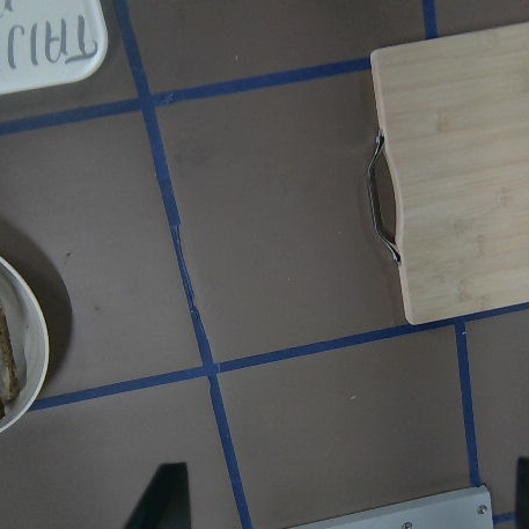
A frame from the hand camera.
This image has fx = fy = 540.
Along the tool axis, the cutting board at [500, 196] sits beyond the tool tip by 12.5 in.
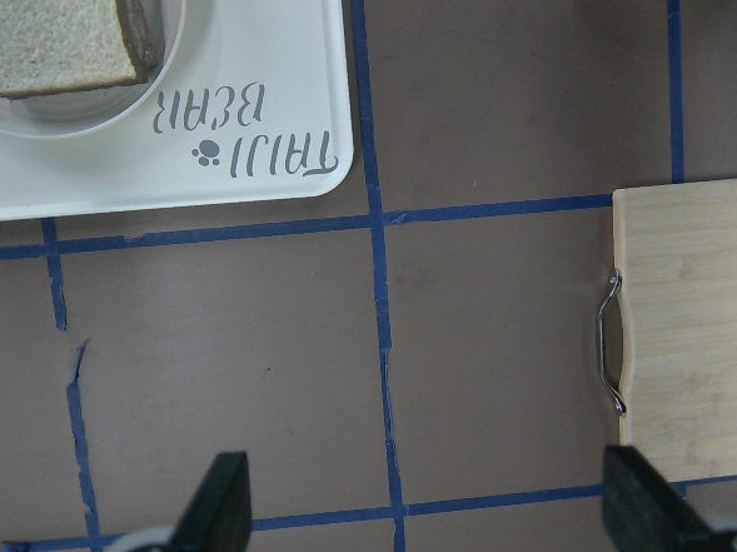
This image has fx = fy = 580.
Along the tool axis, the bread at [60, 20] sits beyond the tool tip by 9.5 in.
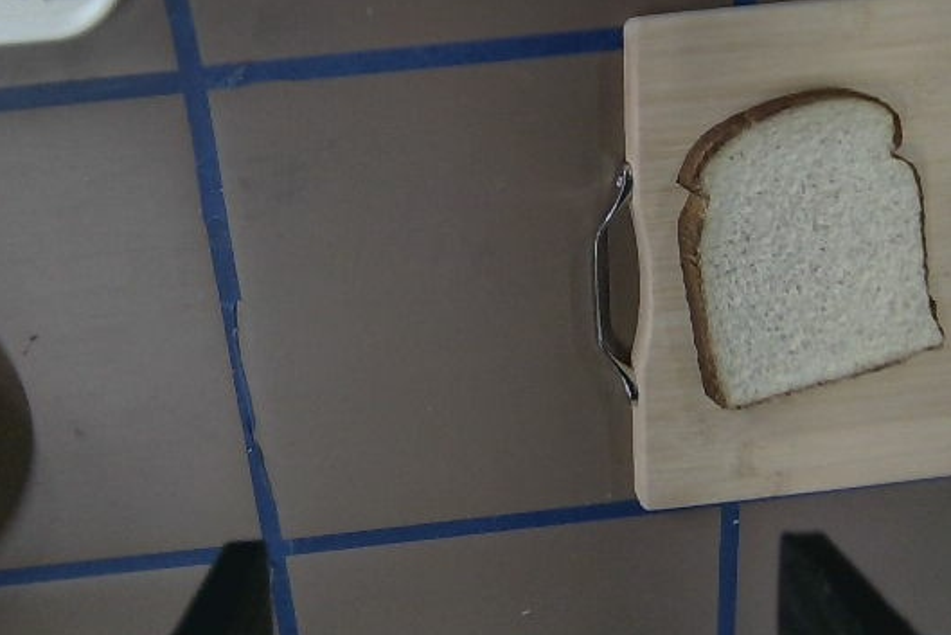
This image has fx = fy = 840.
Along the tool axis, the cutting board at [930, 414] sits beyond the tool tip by 9.7 in.
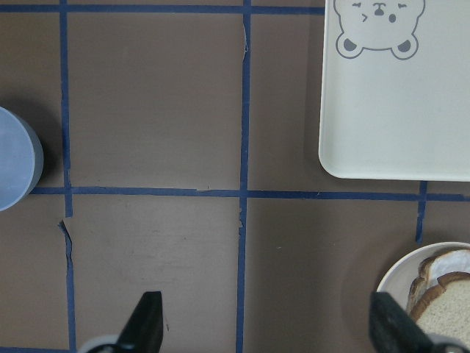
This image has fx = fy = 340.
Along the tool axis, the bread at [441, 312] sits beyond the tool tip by 10.3 in.
